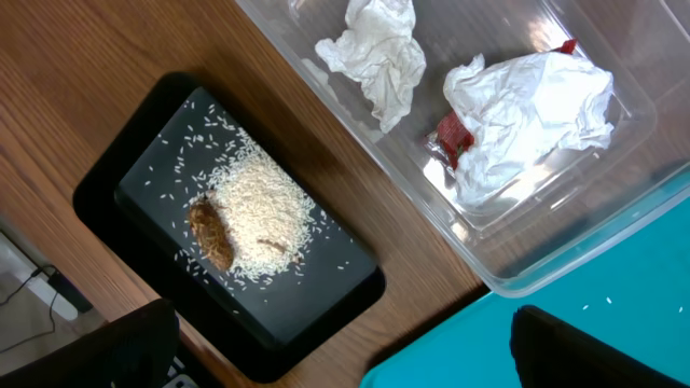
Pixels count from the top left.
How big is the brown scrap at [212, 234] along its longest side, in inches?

Probably 2.8 inches.

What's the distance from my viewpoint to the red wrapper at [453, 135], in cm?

Depth: 27.6 centimetres.

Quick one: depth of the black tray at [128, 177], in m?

Estimated at 0.359 metres.

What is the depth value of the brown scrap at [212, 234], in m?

The depth is 0.345 metres.

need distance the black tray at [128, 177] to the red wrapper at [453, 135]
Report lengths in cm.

32.1 centimetres

